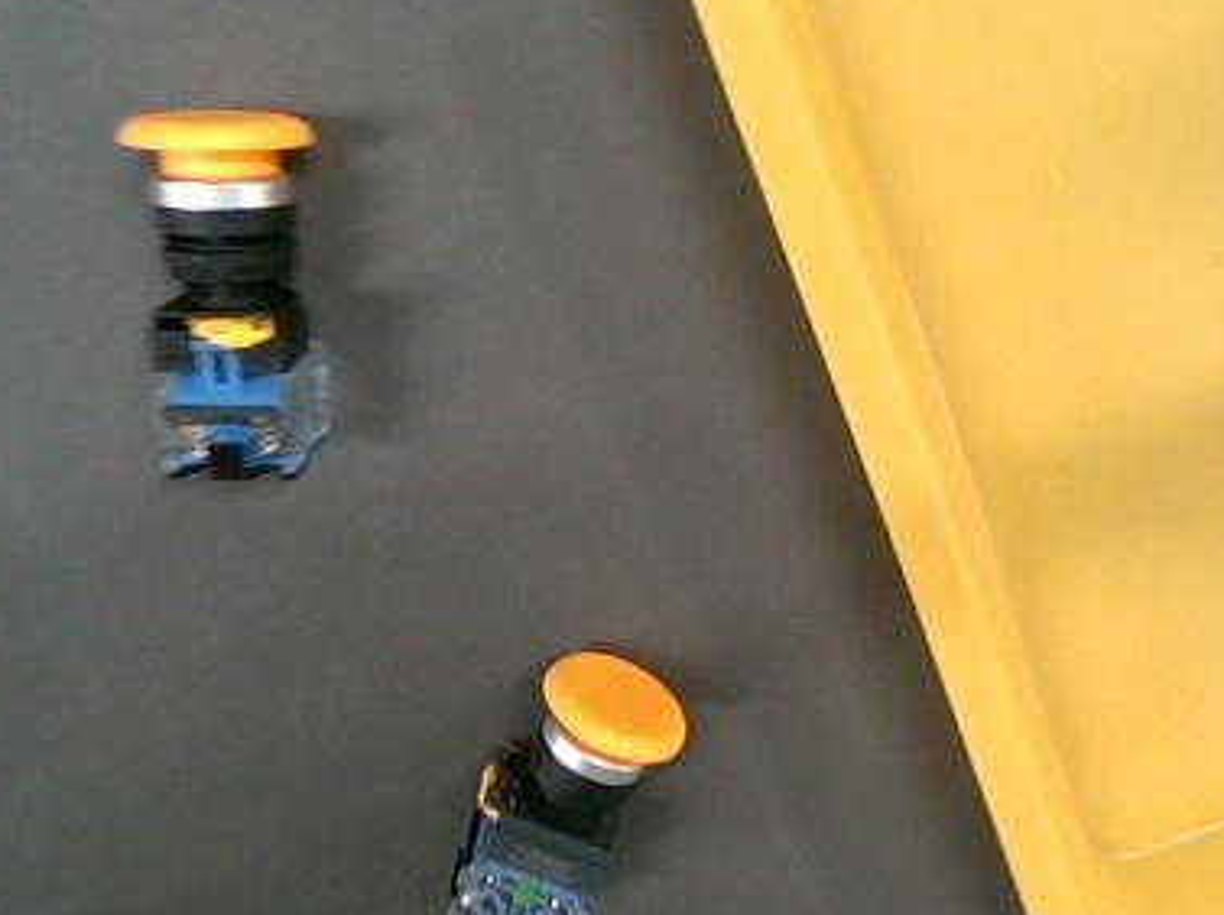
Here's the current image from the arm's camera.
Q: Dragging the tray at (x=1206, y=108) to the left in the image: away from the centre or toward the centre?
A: Toward the centre.
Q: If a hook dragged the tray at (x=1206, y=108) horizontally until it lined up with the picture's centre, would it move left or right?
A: Left.
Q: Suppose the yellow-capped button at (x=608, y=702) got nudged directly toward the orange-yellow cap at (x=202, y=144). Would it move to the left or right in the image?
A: Left.
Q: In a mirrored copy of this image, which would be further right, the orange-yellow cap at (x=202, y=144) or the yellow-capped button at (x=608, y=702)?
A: The orange-yellow cap.
